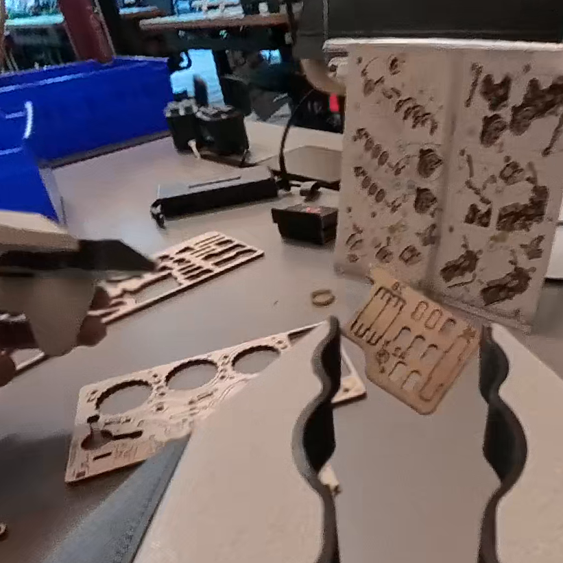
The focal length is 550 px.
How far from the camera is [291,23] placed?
236.1 cm

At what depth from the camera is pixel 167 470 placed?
0.292 feet

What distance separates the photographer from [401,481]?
25.2 centimetres

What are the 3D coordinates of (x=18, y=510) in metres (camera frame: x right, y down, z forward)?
(-0.127, 0.119, 0.300)

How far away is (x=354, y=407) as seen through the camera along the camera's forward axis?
31.0cm

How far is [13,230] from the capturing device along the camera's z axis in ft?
0.857

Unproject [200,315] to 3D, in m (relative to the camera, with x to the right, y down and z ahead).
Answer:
(-0.056, 0.032, 0.453)

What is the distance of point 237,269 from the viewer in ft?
1.689

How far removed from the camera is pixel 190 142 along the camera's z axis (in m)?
0.908

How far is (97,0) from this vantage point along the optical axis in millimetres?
1718

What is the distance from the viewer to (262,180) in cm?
66.1
